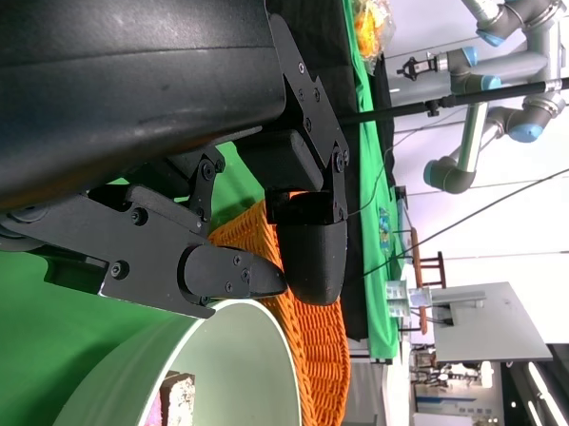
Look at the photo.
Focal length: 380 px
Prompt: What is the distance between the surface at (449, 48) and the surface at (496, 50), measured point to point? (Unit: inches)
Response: Approximately 7.6 inches.

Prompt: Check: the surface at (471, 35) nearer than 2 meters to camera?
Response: Yep.

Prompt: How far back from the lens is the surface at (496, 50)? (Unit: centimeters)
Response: Approximately 152.4 centimeters.

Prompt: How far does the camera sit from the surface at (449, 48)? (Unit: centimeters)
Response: Approximately 163.8 centimeters.

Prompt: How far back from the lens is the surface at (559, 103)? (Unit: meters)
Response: Approximately 1.426 meters.

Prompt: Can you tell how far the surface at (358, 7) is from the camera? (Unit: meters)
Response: Approximately 0.911 meters.

